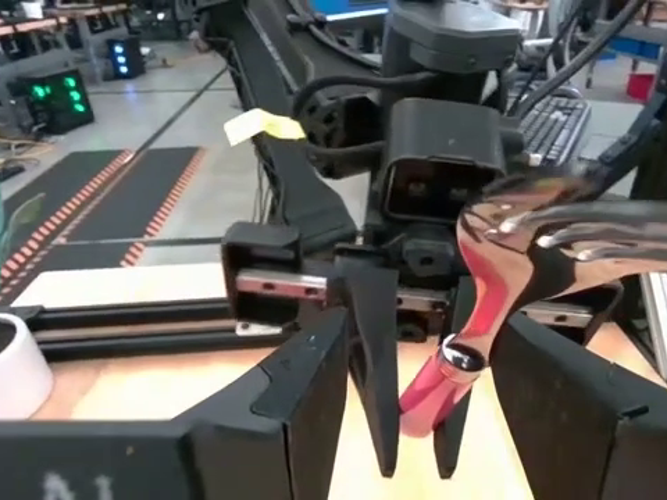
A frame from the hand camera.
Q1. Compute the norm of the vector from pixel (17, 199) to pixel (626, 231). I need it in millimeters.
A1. Looks like 3402 mm.

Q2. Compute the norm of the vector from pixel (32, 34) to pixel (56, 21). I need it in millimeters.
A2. Looks like 246 mm.

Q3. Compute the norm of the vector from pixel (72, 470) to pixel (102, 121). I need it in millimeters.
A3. Looks like 4735 mm.

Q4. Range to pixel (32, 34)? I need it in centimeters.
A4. Around 419 cm.

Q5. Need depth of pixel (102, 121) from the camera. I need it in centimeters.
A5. Roughly 417 cm.

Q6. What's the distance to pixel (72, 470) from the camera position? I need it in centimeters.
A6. Close to 4 cm.

